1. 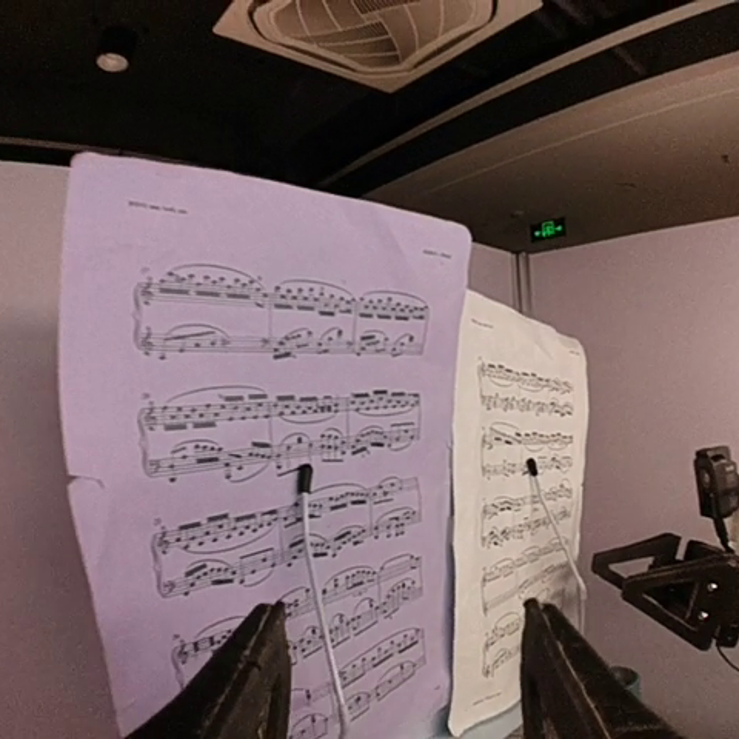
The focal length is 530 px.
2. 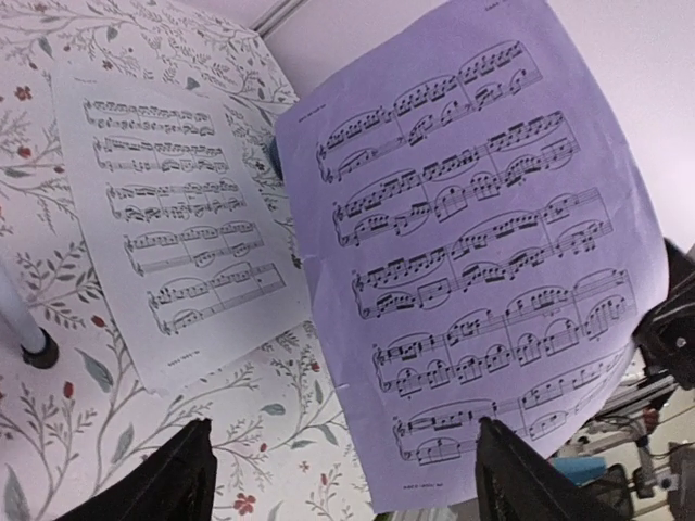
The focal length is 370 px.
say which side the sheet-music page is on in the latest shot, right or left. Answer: left
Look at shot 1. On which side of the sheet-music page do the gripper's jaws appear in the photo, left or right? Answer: right
